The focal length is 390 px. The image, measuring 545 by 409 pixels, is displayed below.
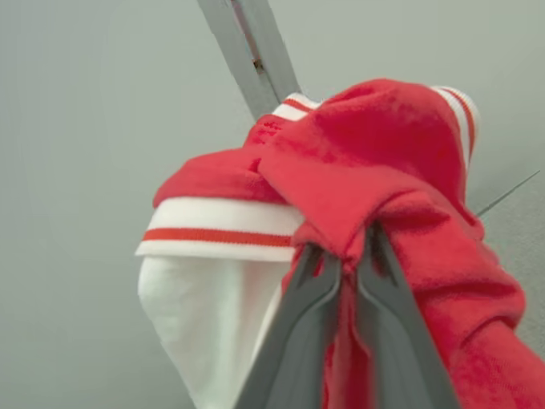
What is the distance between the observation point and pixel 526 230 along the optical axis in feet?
1.434

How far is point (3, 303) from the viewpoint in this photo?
1.845ft

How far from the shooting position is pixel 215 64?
1.684ft

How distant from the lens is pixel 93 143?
510 mm

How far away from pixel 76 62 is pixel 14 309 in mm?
342

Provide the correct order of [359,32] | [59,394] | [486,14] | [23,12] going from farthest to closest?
[59,394] > [486,14] > [359,32] > [23,12]

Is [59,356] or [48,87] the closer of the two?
[48,87]

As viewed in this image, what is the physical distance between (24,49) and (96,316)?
36.9cm

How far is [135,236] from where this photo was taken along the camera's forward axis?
22.73 inches

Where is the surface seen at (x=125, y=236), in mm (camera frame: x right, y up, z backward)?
(-200, -43, -573)

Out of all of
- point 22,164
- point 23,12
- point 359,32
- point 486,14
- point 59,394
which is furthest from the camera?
point 59,394

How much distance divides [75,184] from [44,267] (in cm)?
12.6

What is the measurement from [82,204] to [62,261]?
8.7 cm

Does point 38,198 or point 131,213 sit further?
point 131,213

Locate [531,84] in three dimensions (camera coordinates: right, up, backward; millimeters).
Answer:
(509, 239, -698)

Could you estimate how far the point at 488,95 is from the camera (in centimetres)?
67.4

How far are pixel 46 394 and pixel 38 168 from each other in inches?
14.64

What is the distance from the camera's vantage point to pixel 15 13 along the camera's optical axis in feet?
1.429

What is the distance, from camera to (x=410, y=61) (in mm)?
594

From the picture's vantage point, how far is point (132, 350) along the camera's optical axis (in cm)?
66.0

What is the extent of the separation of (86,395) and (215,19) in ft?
1.998

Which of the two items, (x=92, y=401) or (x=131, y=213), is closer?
(x=131, y=213)

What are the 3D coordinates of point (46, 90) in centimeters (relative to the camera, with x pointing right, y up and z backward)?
(-25.0, 12.8, -47.2)
